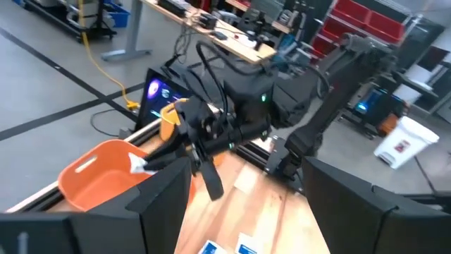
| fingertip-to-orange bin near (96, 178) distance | 436 mm. |
